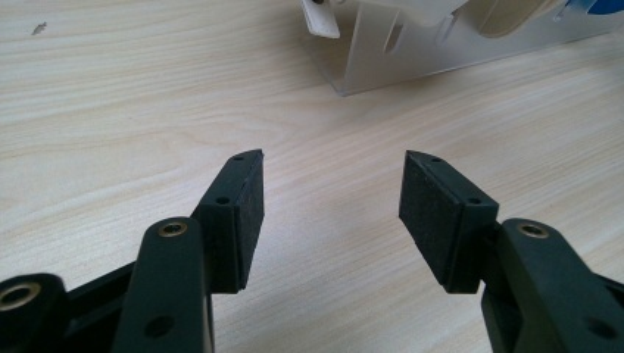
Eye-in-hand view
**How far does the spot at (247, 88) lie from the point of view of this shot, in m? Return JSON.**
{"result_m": 0.21}

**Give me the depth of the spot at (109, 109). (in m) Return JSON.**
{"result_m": 0.18}

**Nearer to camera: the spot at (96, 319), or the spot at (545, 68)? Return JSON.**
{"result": "spot at (96, 319)"}

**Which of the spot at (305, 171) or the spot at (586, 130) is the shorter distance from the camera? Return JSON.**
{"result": "spot at (305, 171)"}

